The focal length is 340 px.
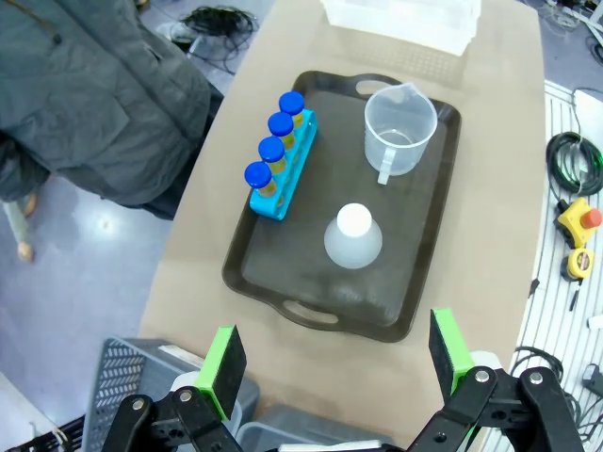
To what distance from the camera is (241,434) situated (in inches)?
13.89

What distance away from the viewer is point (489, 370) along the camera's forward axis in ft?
0.30

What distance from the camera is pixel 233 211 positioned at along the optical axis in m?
0.55

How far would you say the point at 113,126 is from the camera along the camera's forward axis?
491mm

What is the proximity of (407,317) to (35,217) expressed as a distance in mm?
2289

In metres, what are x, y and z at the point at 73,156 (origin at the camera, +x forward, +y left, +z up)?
(0.473, 0.384, 0.125)

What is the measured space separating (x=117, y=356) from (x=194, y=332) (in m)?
0.13

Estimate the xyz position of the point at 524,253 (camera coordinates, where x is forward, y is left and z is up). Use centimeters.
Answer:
(47.1, -35.6, -3.6)

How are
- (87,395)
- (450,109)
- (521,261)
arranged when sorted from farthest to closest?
(87,395) > (450,109) > (521,261)

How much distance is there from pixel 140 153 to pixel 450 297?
587 millimetres

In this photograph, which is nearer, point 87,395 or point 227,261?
point 227,261

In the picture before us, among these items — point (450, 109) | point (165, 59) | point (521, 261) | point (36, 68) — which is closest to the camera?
point (36, 68)

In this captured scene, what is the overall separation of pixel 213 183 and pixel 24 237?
1893 mm

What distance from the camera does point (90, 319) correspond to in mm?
1524

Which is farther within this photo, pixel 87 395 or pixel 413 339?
pixel 87 395

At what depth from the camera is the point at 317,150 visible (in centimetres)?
54.5

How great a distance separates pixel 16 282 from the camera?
166.3 centimetres

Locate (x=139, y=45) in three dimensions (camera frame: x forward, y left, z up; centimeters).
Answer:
(45.8, 26.8, 30.5)

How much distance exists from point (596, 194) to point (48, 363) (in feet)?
8.30

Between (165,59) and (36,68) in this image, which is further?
(165,59)

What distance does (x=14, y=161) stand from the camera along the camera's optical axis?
1.309 ft

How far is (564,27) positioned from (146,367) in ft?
9.27

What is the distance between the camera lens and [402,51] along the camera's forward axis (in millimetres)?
570
